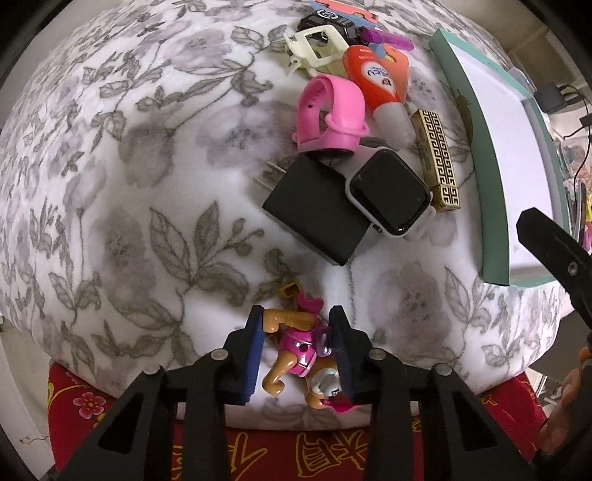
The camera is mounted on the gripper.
When you look at this picture and think about how far things are from the camera, which would you say is nearer, pixel <285, 74> or the black plug adapter @ <318, 211>?
Answer:
the black plug adapter @ <318, 211>
What is the distance between the camera and pixel <418, 76>?
Answer:
127 millimetres
Which of pixel <164, 416> and pixel <241, 157> is at the greater distance from the camera?
Answer:
pixel <241, 157>
what is distance of the gold patterned case @ <439, 162> to the camera
Answer:
116 millimetres
Let me know the depth of the grey floral blanket @ <147, 156>.
Answer:
117 millimetres
